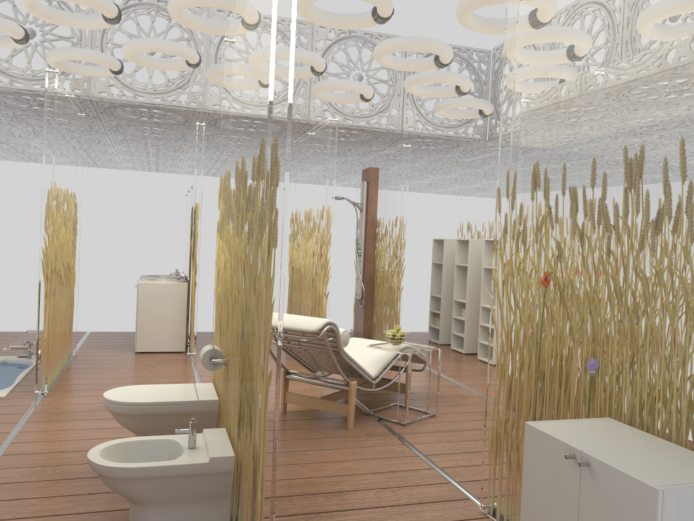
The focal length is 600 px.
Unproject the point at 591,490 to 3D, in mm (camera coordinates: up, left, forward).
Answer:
(-678, -719, 1770)

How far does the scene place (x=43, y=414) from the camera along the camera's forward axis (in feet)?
14.2

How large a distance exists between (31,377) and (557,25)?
16.8 feet

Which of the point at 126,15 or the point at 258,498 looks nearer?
the point at 258,498

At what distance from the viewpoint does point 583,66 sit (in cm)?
242

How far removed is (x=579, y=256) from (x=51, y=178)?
4362mm

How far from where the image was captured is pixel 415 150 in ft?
29.8

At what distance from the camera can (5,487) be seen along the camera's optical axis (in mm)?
3073

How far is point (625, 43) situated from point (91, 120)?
7186 mm

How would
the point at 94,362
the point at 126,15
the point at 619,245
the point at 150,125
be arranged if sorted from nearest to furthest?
1. the point at 619,245
2. the point at 94,362
3. the point at 126,15
4. the point at 150,125

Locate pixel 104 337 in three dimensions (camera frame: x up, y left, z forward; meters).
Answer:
(-0.99, 3.11, 7.71)

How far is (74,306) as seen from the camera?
245 inches

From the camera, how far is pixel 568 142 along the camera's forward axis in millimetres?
2495

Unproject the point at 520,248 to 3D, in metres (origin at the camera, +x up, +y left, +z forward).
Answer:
(0.06, -0.81, 2.80)

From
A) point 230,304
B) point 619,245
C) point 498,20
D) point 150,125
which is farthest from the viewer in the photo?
point 150,125

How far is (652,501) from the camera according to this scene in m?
1.55

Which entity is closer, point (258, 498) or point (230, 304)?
point (258, 498)

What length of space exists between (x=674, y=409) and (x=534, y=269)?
2.93 feet

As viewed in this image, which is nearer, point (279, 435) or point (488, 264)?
point (279, 435)

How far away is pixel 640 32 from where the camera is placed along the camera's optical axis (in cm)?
214

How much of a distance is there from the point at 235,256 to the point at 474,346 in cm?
537

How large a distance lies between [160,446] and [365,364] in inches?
87.9

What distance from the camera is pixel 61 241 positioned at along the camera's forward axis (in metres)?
5.23
